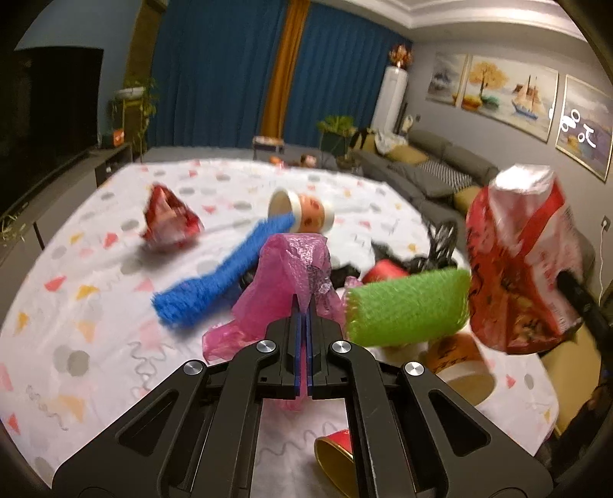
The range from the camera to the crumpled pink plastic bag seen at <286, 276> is 12 cm.
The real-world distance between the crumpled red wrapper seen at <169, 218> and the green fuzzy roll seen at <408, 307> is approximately 26 cm.
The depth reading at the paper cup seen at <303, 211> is 31 cm.
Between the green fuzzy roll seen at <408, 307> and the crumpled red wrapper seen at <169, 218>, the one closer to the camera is the green fuzzy roll.
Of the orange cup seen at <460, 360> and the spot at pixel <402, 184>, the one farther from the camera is the spot at pixel <402, 184>.
